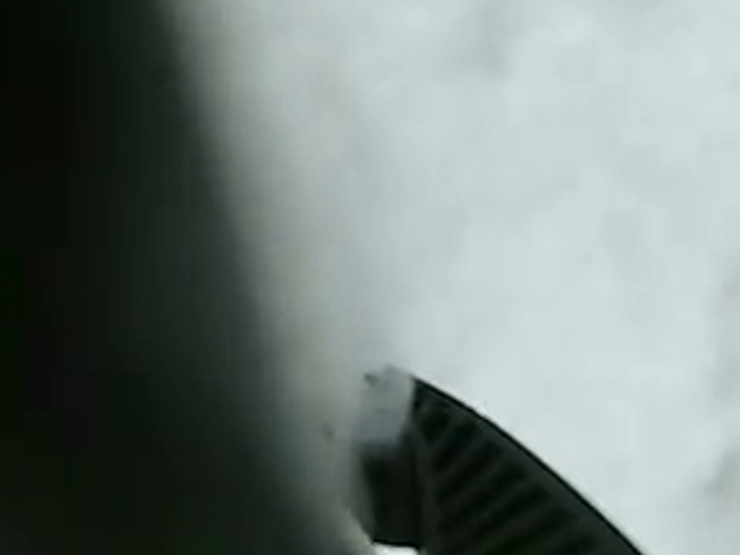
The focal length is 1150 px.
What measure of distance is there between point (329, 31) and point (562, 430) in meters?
0.056

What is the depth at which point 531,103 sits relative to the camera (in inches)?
5.61

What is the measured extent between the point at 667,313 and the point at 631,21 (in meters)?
0.037

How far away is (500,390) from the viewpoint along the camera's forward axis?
5.52 inches

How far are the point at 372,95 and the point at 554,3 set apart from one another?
0.085 ft

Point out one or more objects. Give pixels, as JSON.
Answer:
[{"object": "black cord", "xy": [44, 274]}]

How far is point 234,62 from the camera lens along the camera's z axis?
0.139 meters

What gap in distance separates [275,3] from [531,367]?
0.178 feet

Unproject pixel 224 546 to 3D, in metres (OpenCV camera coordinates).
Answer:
(-0.015, 0.027, 0.116)

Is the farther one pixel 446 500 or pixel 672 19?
pixel 672 19

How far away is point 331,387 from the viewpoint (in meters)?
0.134

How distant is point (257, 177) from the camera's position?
138mm

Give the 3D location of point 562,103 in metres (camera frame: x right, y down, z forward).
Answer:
(0.024, -0.022, 0.143)

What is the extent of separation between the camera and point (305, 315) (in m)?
0.136

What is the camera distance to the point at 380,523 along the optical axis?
0.123 metres

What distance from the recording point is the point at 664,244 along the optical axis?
5.64 inches
